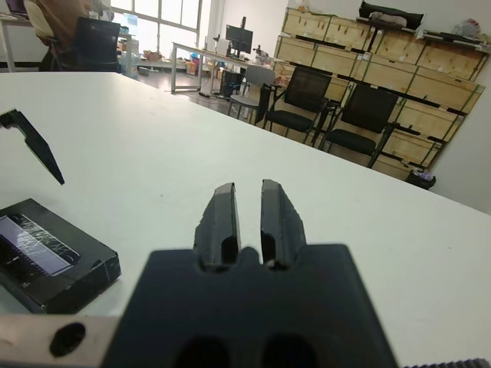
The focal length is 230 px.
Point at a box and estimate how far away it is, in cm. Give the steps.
Position in the image: (55, 267)
Opposite edges: (22, 303), (71, 224)
Size in the image = √((71 - 22)² + (303 - 224)²) = 93 px
Physical size ≈ 6.4 cm
Distance from the camera = focal length × physical size / size in the image = 230 × 6.4 / 93 = 15.8 cm
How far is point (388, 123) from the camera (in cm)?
239.8
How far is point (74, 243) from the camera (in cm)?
17.6
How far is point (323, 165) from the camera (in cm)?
52.3
